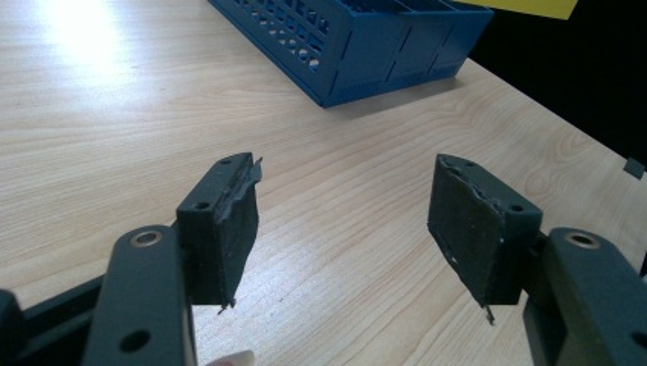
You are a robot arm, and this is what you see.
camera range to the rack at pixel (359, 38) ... 28 cm
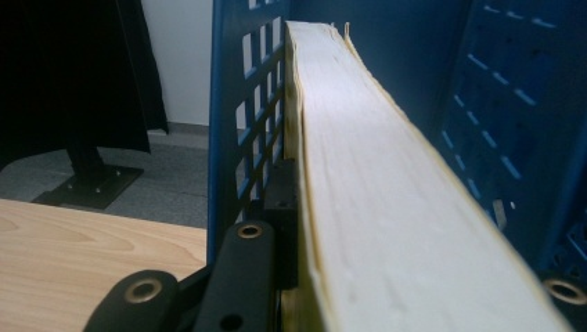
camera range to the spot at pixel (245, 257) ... 7 cm
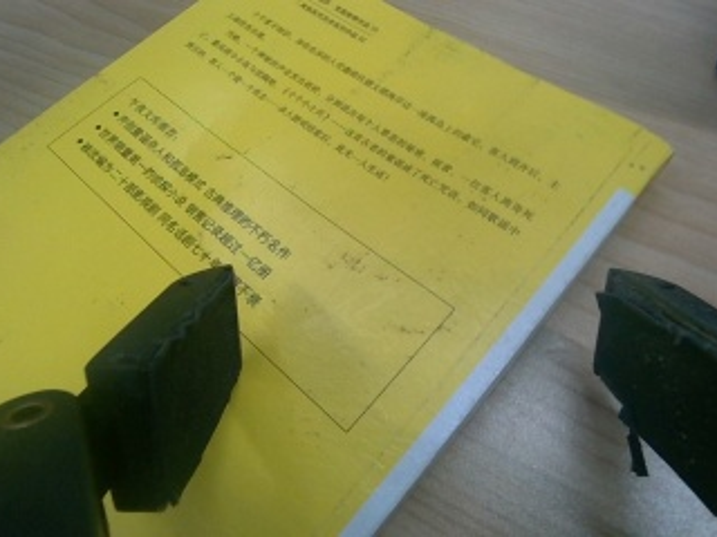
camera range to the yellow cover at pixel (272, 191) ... 12 cm
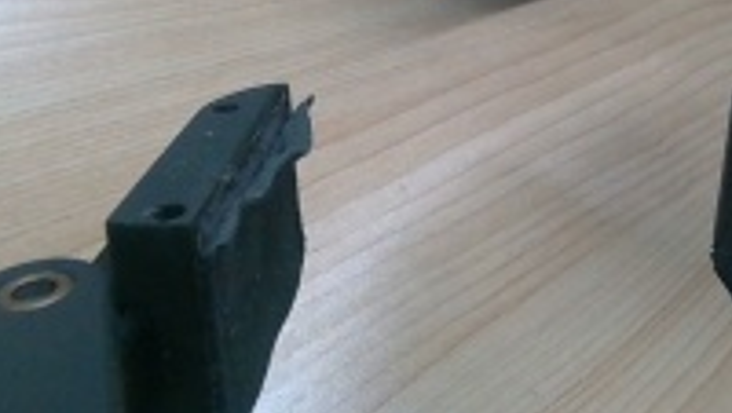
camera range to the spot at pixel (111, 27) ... 26 cm
